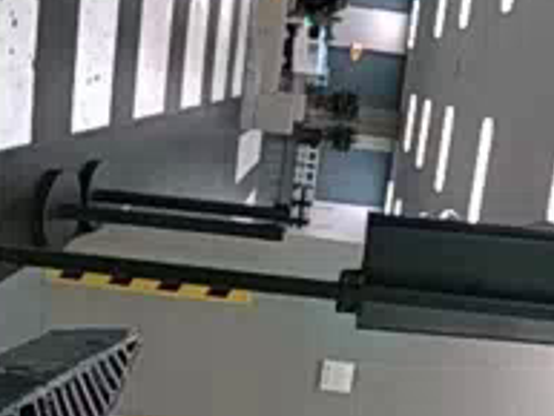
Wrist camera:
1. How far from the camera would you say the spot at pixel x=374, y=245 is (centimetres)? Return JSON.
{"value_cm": 167.9}
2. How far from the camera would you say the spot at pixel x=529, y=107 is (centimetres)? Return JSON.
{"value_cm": 496.9}
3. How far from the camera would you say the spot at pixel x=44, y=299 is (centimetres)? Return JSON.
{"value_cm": 244.8}
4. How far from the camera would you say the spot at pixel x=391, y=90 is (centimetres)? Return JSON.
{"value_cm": 1107.4}
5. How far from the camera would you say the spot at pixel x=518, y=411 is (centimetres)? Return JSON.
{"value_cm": 238.8}
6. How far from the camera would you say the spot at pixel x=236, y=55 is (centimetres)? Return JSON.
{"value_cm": 564.1}
